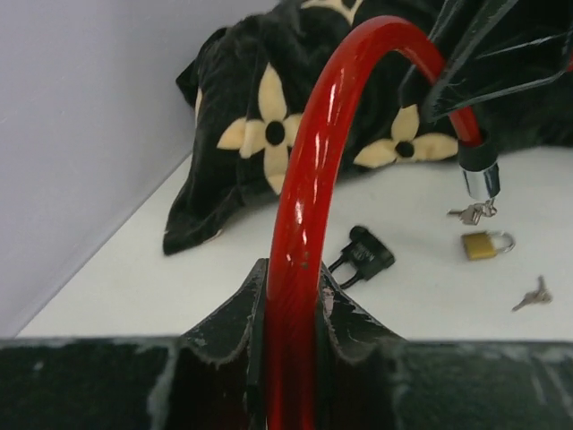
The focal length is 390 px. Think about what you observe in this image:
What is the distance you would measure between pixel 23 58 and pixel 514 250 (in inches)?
27.58

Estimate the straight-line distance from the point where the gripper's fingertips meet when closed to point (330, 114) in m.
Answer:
0.064

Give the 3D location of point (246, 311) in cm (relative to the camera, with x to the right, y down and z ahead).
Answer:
(-1.0, 2.3, 9.3)

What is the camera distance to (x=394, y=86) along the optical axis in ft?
1.721

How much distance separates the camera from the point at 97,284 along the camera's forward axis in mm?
623

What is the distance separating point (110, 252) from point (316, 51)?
0.465 metres

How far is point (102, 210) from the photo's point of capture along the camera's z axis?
69.5cm

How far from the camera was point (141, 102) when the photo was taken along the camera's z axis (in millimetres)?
706

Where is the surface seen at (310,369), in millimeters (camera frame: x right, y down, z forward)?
(6, 40, 100)

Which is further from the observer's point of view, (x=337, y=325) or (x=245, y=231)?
(x=245, y=231)

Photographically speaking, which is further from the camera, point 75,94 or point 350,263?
point 75,94

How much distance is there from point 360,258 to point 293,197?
1.314ft

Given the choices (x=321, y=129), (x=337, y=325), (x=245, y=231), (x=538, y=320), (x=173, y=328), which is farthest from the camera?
(x=245, y=231)

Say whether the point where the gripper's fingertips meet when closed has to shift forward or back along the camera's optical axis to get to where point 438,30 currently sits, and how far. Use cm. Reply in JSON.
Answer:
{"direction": "forward", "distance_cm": 5.2}

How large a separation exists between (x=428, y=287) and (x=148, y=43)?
615 mm

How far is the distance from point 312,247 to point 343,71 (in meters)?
0.053

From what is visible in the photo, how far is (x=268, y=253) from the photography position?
56.5cm

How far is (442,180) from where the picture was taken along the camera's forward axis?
0.563 metres

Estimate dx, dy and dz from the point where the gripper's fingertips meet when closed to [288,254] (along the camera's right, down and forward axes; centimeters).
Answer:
(-0.1, -0.9, -4.9)

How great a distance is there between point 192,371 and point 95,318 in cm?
61.7

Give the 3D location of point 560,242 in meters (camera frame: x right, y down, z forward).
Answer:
(0.329, 0.033, 0.453)

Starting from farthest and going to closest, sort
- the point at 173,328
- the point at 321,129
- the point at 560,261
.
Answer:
1. the point at 173,328
2. the point at 560,261
3. the point at 321,129

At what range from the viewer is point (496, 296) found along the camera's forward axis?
435mm

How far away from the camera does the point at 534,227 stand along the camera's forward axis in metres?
0.475

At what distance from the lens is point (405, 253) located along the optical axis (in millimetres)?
502

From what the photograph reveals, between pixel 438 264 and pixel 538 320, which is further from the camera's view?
pixel 438 264

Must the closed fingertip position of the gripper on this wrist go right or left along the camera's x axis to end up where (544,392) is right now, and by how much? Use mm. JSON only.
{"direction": "right", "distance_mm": 20}
